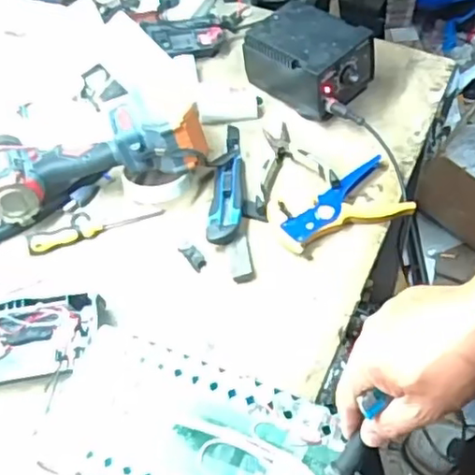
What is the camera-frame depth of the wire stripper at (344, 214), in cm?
74.7
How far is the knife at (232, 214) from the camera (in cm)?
75.9
